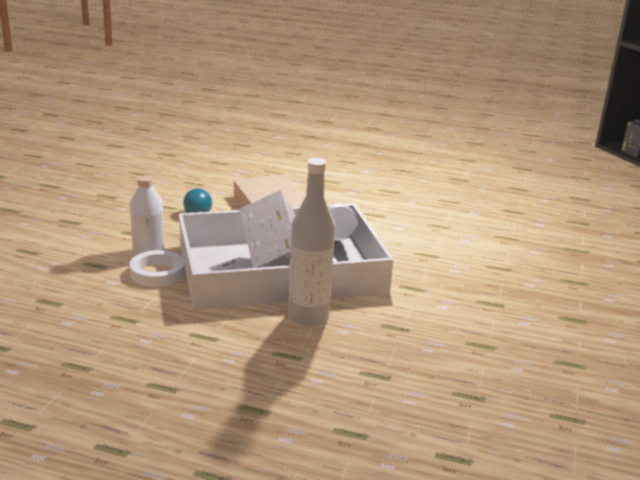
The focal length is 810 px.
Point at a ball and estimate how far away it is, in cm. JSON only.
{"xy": [197, 201], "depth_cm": 179.0}
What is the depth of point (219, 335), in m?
1.408
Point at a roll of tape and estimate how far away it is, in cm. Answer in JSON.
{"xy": [157, 276], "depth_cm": 153.5}
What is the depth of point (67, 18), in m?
3.614
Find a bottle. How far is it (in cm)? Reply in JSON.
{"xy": [146, 218], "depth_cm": 159.2}
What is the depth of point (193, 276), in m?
1.446
